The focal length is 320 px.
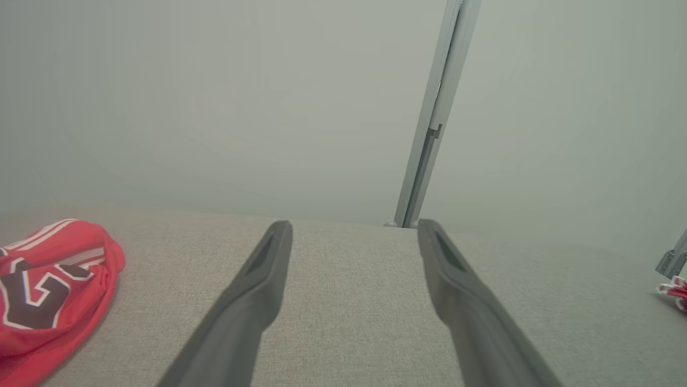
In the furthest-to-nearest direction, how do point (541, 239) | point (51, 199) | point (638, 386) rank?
point (541, 239) > point (51, 199) > point (638, 386)

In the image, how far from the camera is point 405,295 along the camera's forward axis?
33.4 centimetres

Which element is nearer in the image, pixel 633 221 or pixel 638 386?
pixel 638 386

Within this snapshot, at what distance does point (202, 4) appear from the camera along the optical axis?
56.7cm

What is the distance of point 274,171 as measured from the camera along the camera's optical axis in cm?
71.5

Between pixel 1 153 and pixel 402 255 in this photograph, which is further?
pixel 1 153

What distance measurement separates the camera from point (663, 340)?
1.079ft

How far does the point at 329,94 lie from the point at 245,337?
0.642 meters

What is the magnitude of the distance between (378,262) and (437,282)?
0.312m

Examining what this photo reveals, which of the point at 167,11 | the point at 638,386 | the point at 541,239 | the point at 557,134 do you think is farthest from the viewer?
the point at 541,239

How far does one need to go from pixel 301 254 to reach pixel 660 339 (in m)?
0.417

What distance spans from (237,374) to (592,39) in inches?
37.39

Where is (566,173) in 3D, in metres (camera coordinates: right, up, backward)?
(0.597, 0.052, -0.823)

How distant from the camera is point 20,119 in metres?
0.599

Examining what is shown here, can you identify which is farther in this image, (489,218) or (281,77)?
(489,218)

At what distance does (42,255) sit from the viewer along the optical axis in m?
0.255

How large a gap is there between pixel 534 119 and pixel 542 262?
0.440m

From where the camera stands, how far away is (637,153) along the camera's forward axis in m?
0.818

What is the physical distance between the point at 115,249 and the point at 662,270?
1.468 metres

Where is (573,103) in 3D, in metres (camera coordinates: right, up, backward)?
(0.565, 0.221, -0.747)

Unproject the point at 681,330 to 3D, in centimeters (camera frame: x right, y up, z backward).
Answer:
(40.7, -16.6, -35.2)

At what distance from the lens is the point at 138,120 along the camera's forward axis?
632mm

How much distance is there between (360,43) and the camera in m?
0.635
